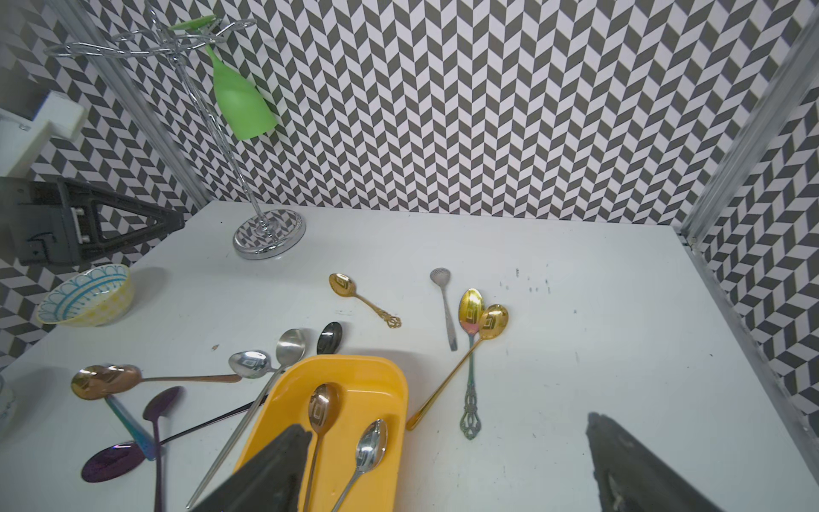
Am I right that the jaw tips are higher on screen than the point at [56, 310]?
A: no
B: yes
A

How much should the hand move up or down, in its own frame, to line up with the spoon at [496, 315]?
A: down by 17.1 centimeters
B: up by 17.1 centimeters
A

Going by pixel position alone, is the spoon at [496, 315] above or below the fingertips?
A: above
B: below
A

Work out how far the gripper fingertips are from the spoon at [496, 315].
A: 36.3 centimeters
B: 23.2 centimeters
A

